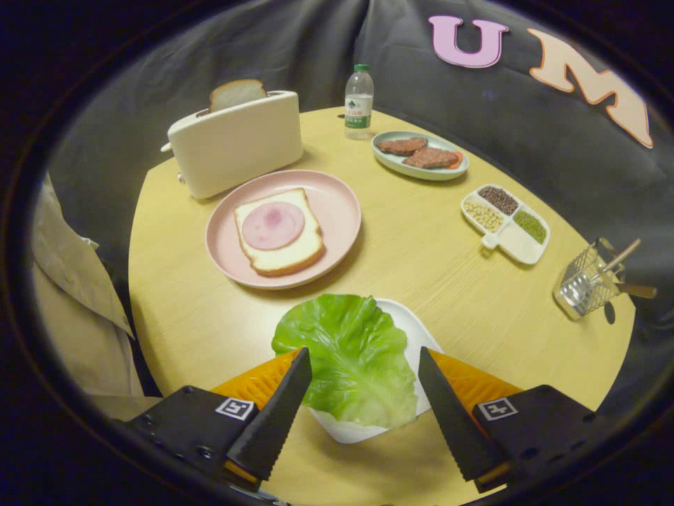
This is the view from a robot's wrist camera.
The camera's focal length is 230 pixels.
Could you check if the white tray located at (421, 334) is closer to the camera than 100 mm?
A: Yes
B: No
B
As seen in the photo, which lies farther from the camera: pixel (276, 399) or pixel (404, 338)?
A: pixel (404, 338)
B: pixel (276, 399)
A
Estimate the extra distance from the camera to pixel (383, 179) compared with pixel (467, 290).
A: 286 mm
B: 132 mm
B
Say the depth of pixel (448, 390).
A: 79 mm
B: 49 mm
A
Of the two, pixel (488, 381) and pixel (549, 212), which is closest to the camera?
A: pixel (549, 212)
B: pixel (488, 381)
B
